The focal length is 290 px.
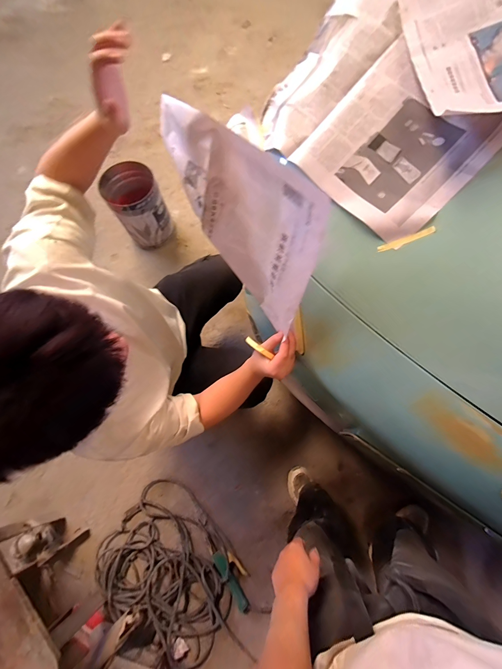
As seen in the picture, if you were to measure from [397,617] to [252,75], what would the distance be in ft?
9.246

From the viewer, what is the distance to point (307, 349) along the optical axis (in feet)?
1.982

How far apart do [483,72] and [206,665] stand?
1859 millimetres

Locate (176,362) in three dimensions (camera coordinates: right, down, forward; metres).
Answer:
(-0.234, 0.087, 0.908)

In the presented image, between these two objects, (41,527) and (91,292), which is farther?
(41,527)

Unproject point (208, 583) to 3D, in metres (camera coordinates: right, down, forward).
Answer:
(-0.168, 0.991, 1.144)

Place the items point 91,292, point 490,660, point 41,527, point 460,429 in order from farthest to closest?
point 41,527 → point 91,292 → point 460,429 → point 490,660

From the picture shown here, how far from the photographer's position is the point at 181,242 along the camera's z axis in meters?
1.663

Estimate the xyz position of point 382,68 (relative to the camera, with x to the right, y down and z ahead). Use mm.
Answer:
(235, -477, 516)

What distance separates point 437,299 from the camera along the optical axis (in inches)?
19.44

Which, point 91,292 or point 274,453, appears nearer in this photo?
point 91,292

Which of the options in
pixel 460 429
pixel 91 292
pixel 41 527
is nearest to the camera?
pixel 460 429

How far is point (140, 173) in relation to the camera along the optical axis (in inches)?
54.99

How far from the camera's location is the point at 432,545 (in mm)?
1134

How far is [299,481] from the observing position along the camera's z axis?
1.199m

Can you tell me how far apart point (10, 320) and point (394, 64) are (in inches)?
28.29

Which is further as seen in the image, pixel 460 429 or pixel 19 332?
pixel 460 429

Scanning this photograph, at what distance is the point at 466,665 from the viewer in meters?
0.259

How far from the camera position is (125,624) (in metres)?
1.034

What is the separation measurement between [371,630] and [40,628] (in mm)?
968

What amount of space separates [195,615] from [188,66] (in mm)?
3244

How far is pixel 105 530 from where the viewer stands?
1.275 m

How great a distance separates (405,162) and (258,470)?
121.6 centimetres
